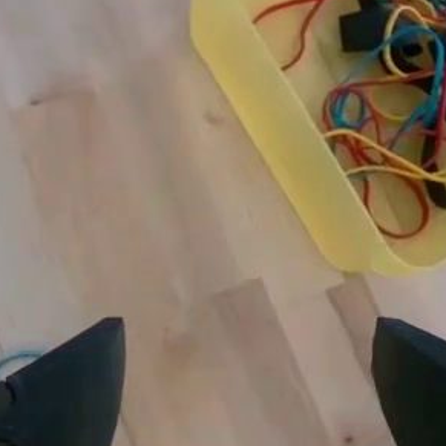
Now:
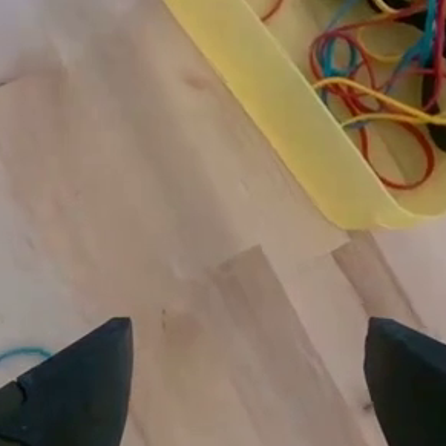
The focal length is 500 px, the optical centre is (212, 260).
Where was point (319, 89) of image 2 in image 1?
[329, 139]
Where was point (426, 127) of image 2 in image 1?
[424, 183]
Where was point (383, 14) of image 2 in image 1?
[394, 76]
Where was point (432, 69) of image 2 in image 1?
[434, 131]
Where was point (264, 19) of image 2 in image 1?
[284, 68]
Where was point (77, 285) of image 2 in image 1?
[87, 298]
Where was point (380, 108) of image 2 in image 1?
[384, 161]
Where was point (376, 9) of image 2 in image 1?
[387, 71]
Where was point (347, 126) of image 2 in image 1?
[351, 175]
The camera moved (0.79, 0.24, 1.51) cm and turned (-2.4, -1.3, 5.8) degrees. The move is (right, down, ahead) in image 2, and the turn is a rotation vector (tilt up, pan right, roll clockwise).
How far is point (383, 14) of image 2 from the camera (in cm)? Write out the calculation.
Match in image 1: (394, 76)
Lens distortion: small
With the camera's turn undone = (394, 76) rotated by (2.4, 1.3, -5.8) degrees = (389, 32)
Parallax in y = 32 − 14 = 18 px
Pixels from centre = 32 − 260 = -228 px
Depth = (focal length × move down − pixels from centre × move ahead) / parallax = (500 × 0.24 − (-228) × 1.51) / 18 = (120 − (-344.28)) / 18 = 464.28 / 18 = 25.8 cm
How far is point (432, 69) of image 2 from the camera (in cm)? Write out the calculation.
Match in image 1: (434, 131)
Lens distortion: small
With the camera's turn undone = (434, 131) rotated by (2.4, 1.3, -5.8) degrees = (435, 84)
Parallax in y = 84 − 69 = 15 px
Pixels from centre = 84 − 260 = -176 px
Depth = (focal length × move down − pixels from centre × move ahead) / parallax = (500 × 0.24 − (-176) × 1.51) / 15 = (120 − (-265.76)) / 15 = 385.76 / 15 = 25.7 cm
